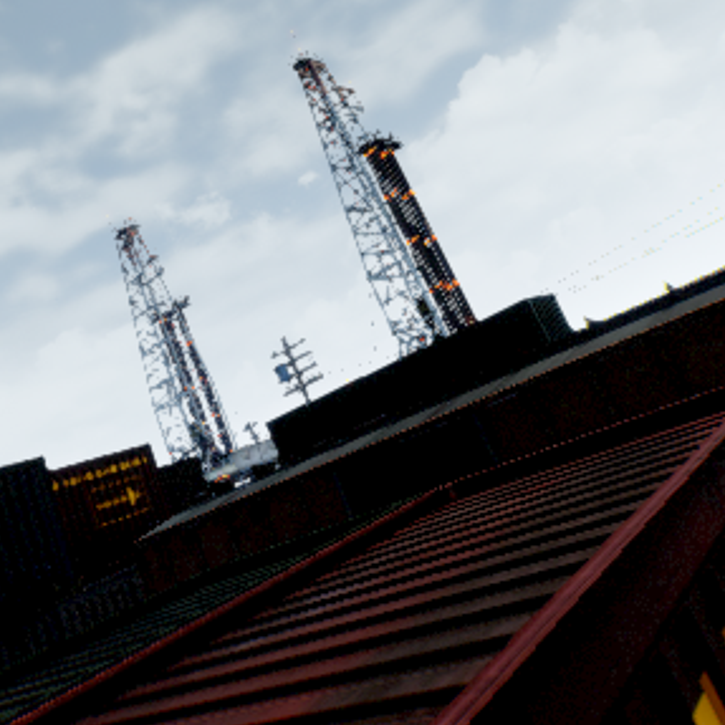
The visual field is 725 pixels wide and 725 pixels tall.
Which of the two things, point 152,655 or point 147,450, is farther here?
point 147,450

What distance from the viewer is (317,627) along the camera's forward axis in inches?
136

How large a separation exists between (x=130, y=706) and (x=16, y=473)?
15.6m

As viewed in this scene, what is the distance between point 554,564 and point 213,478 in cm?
7717

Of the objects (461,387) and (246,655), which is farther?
(461,387)

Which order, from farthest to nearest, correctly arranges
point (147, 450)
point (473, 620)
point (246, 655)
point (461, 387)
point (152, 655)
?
point (147, 450)
point (461, 387)
point (152, 655)
point (246, 655)
point (473, 620)

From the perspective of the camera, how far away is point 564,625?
1807mm

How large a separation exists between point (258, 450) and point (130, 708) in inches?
2845

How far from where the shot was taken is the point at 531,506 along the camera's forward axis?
4.48m

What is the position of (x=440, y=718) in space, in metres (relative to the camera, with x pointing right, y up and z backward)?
(0.11, -0.57, -1.49)

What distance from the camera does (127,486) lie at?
23.2 meters

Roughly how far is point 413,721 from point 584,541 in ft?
4.45

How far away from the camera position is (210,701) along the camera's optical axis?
2.90 m

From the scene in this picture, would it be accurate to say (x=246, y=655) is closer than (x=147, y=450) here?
Yes

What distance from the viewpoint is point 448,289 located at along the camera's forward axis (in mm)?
66601

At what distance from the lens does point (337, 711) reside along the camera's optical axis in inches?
88.2

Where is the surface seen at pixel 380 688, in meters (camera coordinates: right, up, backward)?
(0.02, -0.80, -2.27)

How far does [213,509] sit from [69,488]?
8.66 metres

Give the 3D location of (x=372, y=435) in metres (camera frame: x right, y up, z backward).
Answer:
(0.07, -1.12, -13.76)

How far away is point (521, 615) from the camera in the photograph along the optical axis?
8.04ft

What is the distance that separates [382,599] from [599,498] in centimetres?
111

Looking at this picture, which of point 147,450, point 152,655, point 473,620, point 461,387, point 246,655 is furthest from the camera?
point 147,450

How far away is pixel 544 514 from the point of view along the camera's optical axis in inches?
162
